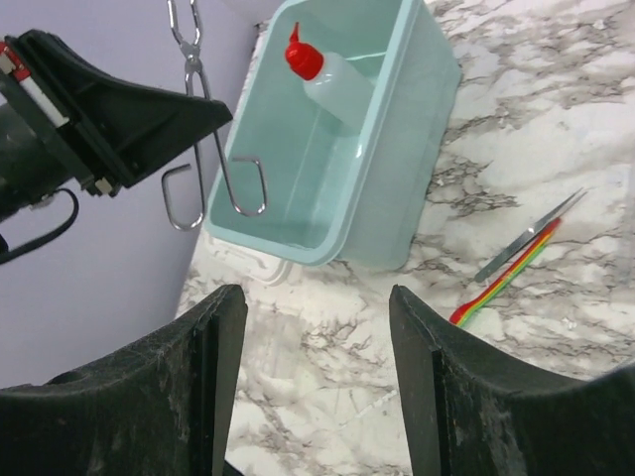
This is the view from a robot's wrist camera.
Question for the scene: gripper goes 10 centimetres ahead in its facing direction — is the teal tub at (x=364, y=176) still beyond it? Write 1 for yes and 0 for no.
1
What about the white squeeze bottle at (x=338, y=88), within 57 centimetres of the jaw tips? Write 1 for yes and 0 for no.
1
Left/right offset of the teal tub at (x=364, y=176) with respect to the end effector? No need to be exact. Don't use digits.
right: three centimetres
